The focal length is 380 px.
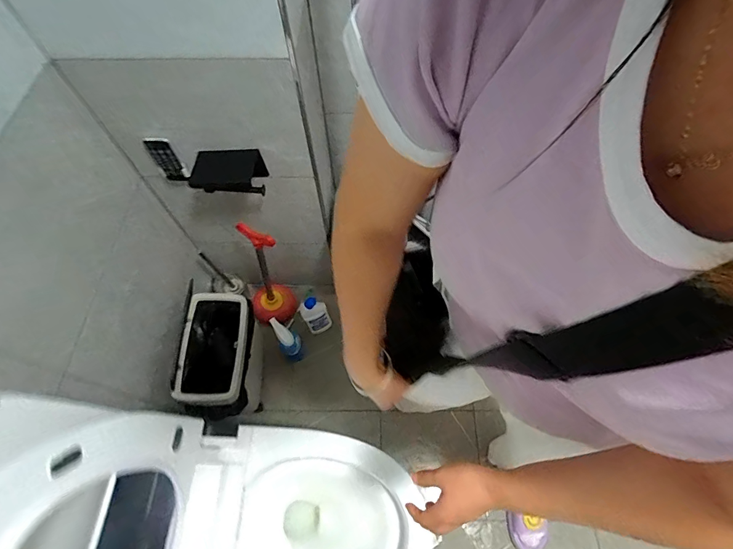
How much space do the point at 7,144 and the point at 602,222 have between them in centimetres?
83.7

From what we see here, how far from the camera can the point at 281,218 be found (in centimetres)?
107.5

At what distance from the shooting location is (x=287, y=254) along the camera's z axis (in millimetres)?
1369

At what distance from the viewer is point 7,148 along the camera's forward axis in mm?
613

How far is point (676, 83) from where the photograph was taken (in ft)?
0.46

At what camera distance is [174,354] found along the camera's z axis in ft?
3.32

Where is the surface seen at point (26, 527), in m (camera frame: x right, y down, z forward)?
(-0.390, 0.290, 0.436)

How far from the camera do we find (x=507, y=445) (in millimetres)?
1137

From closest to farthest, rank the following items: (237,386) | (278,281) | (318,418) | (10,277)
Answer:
1. (10,277)
2. (237,386)
3. (318,418)
4. (278,281)

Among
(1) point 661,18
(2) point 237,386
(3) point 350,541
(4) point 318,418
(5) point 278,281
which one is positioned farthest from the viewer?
(5) point 278,281

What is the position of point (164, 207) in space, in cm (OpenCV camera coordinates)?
(-54.9, -18.1, 103.3)

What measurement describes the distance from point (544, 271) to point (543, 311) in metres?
0.03

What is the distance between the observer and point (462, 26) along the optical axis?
177 mm

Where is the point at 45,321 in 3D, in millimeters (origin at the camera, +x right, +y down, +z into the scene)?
(-602, 89, 715)

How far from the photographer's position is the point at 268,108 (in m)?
0.79

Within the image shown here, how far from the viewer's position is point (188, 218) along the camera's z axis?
1067mm

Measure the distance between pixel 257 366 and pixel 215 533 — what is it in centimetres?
58.5

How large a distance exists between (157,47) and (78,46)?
162 mm

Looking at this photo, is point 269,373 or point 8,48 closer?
point 8,48

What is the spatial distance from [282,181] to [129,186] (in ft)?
1.18

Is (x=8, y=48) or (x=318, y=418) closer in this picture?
(x=8, y=48)

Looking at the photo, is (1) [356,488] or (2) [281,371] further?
(2) [281,371]

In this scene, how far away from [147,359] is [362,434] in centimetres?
68.5
